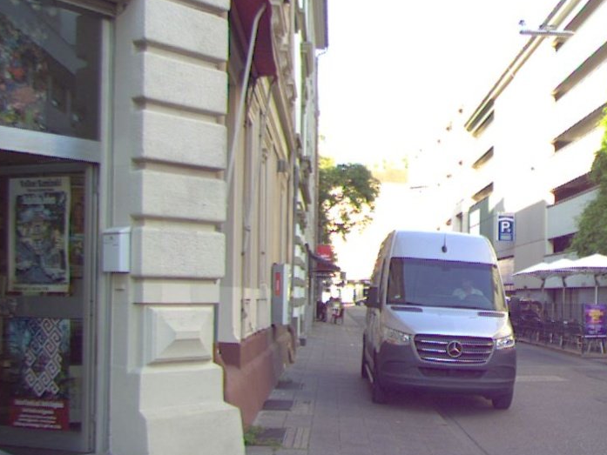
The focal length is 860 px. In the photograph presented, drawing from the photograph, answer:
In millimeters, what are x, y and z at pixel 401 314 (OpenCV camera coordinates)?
(1342, 1128, 11674)

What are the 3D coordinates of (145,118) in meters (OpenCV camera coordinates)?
(-1.08, -0.74, 6.62)

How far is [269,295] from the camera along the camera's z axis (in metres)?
15.0

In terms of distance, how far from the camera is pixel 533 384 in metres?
14.5

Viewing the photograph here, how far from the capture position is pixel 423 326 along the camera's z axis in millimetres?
11383

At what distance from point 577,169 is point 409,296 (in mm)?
27422

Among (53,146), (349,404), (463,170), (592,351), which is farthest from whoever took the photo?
(463,170)

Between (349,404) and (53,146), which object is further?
(349,404)

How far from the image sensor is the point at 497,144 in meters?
56.1

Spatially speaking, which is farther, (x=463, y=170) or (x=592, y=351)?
(x=463, y=170)

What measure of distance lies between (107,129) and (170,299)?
131cm

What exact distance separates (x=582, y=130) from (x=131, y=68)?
1449 inches

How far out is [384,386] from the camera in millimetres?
11862

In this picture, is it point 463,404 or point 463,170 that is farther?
point 463,170

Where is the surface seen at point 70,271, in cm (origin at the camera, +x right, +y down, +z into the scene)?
(-171, 34, 701)

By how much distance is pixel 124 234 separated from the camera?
6627mm

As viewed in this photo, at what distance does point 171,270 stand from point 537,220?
1563 inches

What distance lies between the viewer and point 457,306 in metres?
11.9

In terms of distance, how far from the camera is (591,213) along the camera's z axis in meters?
29.7

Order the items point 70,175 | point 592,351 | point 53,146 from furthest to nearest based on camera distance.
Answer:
point 592,351, point 70,175, point 53,146

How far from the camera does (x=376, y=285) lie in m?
12.6

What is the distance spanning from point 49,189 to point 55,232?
0.32 metres

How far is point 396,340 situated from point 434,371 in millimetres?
688
